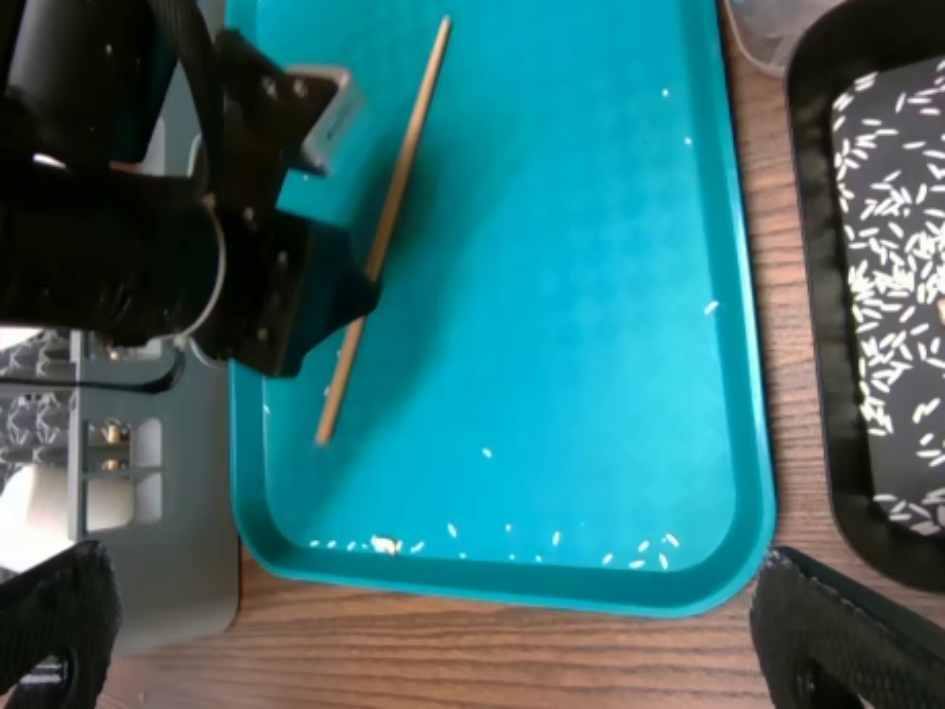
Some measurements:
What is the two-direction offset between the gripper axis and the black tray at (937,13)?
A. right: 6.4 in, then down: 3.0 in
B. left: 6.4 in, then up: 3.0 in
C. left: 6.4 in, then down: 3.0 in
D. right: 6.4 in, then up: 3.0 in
D. right: 6.4 in, then up: 3.0 in
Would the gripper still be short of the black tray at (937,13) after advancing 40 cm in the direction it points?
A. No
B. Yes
A. No
